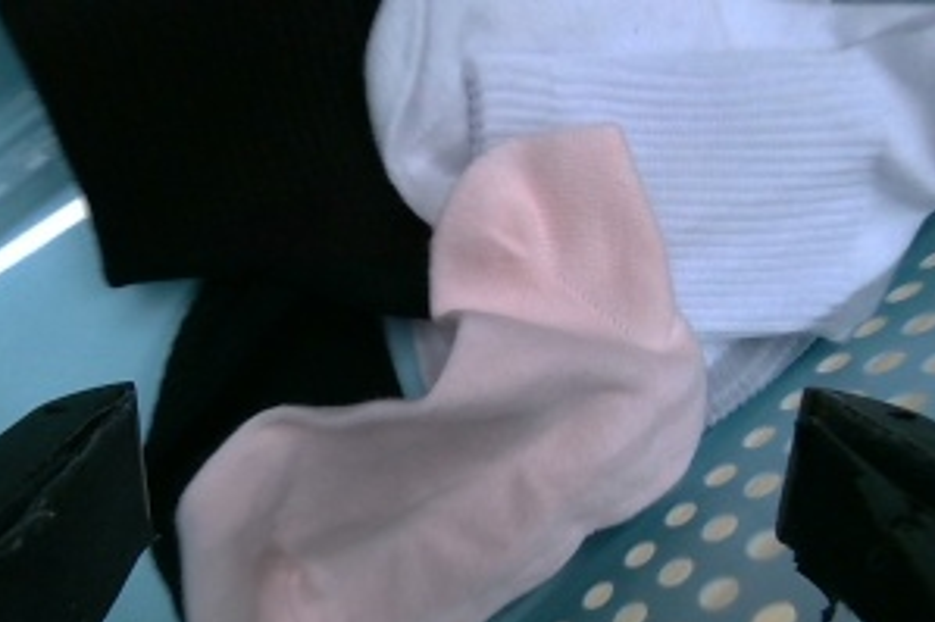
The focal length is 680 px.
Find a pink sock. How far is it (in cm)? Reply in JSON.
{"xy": [442, 470], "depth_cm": 14.8}
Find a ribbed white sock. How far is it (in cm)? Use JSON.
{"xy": [742, 160], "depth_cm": 16.4}
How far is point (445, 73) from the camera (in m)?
0.154
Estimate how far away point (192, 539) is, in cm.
14.1
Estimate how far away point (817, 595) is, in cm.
12.5
